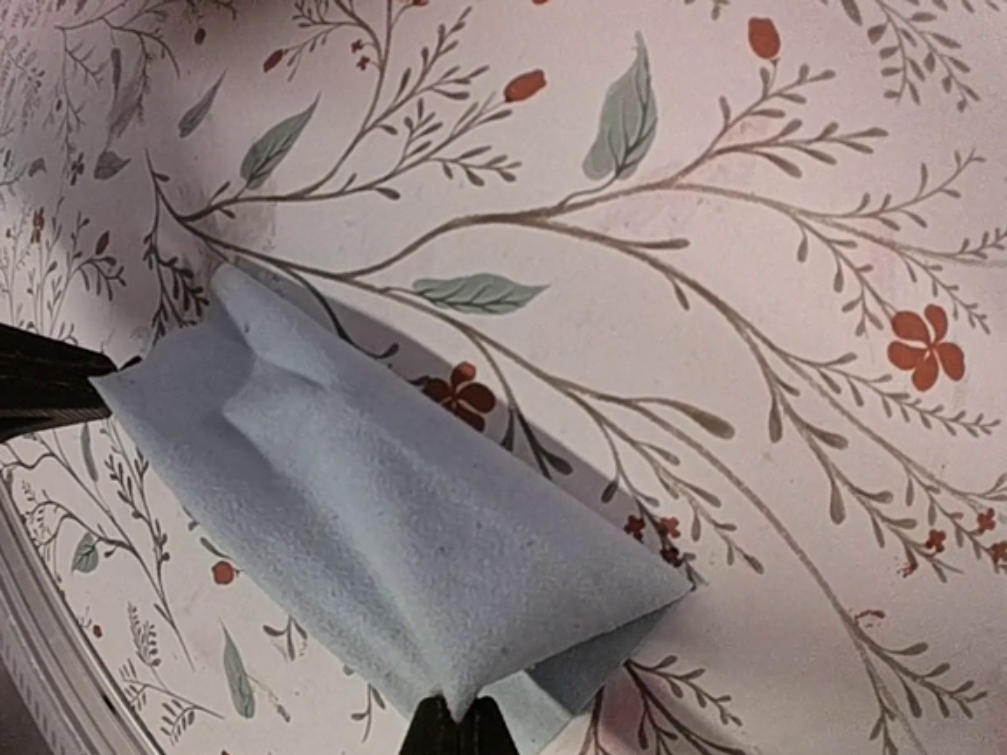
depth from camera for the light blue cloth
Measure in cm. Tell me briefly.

I'd say 9.5 cm.

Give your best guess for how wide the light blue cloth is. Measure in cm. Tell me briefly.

It measures about 4.8 cm.

